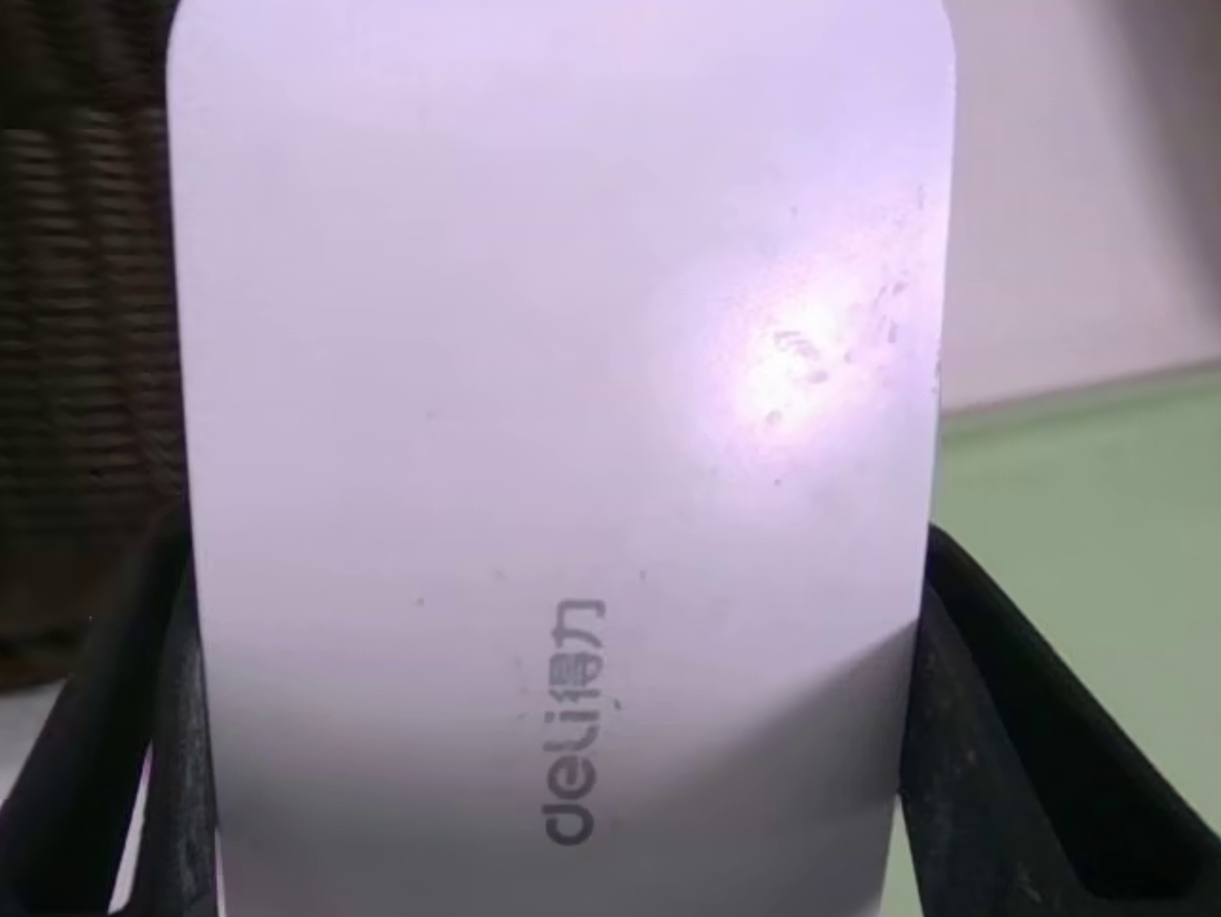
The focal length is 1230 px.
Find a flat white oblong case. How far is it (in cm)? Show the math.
Pixel: (552, 455)
Endpoints: (194, 557), (923, 557)
Size in the image = 923 − 194 = 729 px
Actual size ≈ 6.8 cm
Depth = focal length × actual size ÷ size in the image = 1230 × 6.8 ÷ 729 = 11.5 cm
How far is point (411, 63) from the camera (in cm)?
10.1
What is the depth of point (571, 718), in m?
0.116
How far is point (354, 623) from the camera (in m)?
0.113
